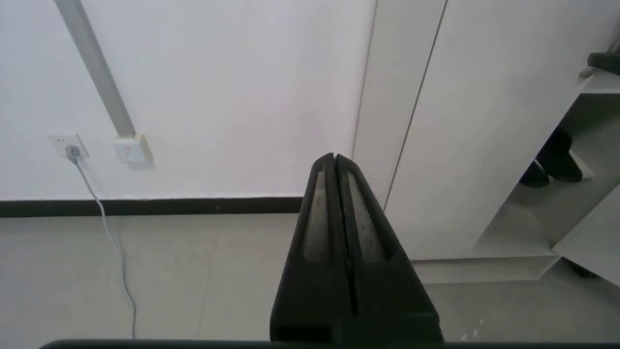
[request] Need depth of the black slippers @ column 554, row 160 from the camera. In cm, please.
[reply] 62.7 cm or so.
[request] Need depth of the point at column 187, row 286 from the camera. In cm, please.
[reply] 74.5 cm or so.
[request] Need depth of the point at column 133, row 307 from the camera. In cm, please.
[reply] 70.9 cm or so.
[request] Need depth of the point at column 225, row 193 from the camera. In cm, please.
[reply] 82.9 cm or so.
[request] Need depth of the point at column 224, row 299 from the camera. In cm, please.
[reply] 73.3 cm or so.
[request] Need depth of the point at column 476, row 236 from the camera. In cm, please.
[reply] 64.7 cm or so.
